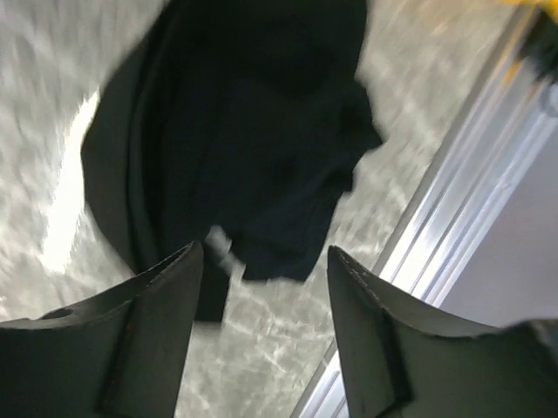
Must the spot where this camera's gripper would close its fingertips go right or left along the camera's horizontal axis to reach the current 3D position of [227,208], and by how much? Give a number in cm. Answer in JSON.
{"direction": "left", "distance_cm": 2.4}

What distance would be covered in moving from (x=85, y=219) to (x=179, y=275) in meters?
0.120

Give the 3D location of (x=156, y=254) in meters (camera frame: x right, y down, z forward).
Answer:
(-0.072, 0.026, 0.201)

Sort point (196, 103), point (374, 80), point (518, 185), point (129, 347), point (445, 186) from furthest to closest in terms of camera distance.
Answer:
point (518, 185), point (445, 186), point (374, 80), point (196, 103), point (129, 347)

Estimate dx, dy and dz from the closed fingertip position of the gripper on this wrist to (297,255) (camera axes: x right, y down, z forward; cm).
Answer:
(1.9, 1.2, 8.0)

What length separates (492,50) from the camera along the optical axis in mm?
239

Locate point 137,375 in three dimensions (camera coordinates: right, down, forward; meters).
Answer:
(-0.035, 0.041, 0.084)

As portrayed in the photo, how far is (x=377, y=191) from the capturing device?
0.853ft

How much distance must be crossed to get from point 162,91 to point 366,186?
155 millimetres

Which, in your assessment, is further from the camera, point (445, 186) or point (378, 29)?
point (445, 186)

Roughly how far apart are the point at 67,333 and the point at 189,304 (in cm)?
7.5

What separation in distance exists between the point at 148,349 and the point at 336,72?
176 millimetres

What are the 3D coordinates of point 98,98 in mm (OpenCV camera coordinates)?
(-96, -60, 180)

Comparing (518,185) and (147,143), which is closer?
(147,143)

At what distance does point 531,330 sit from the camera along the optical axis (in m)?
0.034

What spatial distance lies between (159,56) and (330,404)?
1.167 feet

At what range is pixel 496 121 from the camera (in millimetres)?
264

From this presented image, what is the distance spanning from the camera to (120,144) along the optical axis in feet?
0.584

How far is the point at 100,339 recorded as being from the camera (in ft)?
0.220

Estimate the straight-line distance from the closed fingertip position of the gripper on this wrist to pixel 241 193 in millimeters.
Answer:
57

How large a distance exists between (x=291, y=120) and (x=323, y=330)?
202 millimetres

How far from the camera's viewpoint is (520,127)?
273mm

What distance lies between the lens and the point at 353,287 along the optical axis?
0.100 m

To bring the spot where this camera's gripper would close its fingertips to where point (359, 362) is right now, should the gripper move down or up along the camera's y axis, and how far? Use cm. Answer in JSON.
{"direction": "down", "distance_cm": 2.4}

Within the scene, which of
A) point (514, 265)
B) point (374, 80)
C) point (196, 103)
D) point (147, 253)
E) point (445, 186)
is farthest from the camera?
point (514, 265)

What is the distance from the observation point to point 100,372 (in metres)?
0.067

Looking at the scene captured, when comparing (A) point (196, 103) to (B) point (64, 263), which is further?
(B) point (64, 263)
